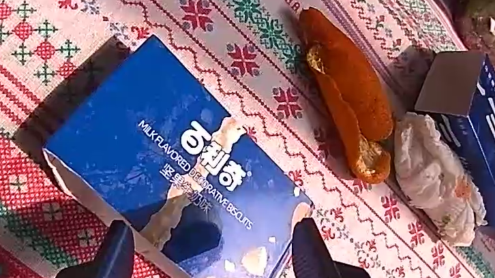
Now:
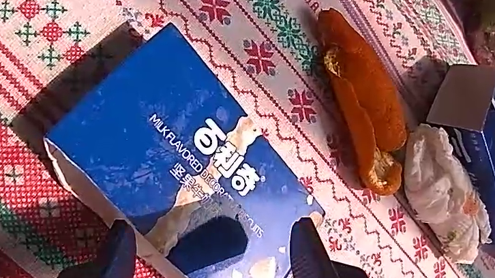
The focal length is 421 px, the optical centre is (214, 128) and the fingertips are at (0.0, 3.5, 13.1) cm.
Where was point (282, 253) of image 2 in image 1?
[272, 242]
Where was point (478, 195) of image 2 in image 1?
[471, 179]
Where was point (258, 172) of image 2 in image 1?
[244, 168]
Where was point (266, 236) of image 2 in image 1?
[255, 227]
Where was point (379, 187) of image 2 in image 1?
[368, 175]
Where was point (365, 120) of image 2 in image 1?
[349, 113]
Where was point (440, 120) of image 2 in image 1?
[427, 108]
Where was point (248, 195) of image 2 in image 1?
[236, 190]
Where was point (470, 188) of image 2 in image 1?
[461, 172]
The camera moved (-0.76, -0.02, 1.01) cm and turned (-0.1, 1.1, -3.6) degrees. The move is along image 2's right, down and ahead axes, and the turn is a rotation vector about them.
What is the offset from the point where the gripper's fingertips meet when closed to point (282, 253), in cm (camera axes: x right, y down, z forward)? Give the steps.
Match in image 1: (272, 242)
Lens distortion: small
Without the rotation = (272, 242) rotated by (0.1, -1.1, 3.6) degrees = (257, 244)
Parallax in x = 257 - 282 = -25 px
Pixels from centre = 257 - 214 = 43 px
Depth = (focal length · move right - pixels from centre · move ahead) / parallax = (421 · (-0.76) - 43 · 1.01) / (-25) = (-319.96 - 43.43) / (-25) = -363.39 / (-25) = 14.5 cm
Right of the camera ≈ 2.4 cm
Down from the camera ≈ 4.5 cm
Offset = (right, down, depth) - fingertips = (2.4, 4.5, 14.5) - (0.0, 3.5, 13.1) = (2.4, 1.0, 1.4) cm
Between the fingers? maybe
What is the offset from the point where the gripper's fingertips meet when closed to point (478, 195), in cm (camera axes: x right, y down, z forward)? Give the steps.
Match in image 1: (471, 179)
Lens distortion: too large to triangulate
Depth ≈ 20.6 cm
Right of the camera ≈ 15.2 cm
Down from the camera ≈ 3.9 cm
Offset = (right, down, depth) - fingertips = (15.2, 3.9, 20.6) - (0.0, 3.5, 13.1) = (15.2, 0.4, 7.5) cm
Between the fingers? no
